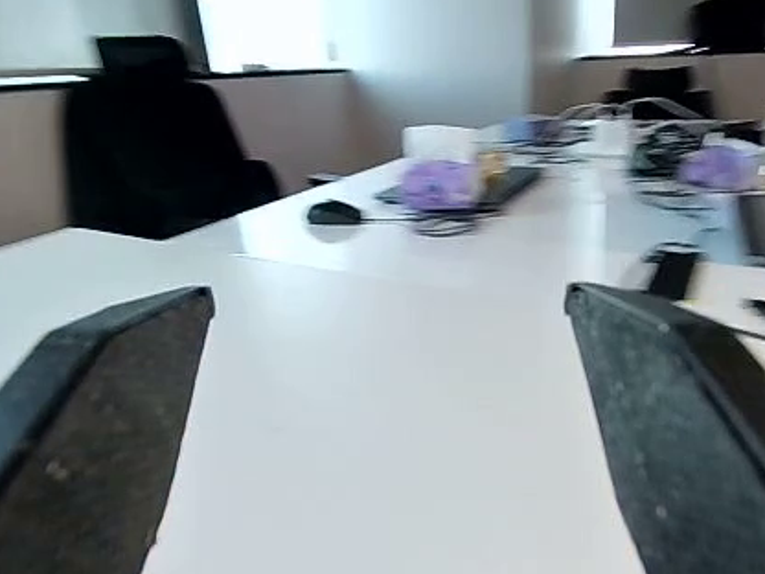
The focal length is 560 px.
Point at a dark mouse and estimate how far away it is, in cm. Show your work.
Position in the image: (331, 212)
Opposite edges: (308, 213), (361, 213)
Size in the image = 361 − 308 = 53 px
True size ≈ 8.1 cm
Distance from the camera = focal length × true size ÷ size in the image = 560 × 8.1 ÷ 53 = 85.6 cm
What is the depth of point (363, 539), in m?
0.297
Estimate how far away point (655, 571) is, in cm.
7.3
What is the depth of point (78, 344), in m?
0.069
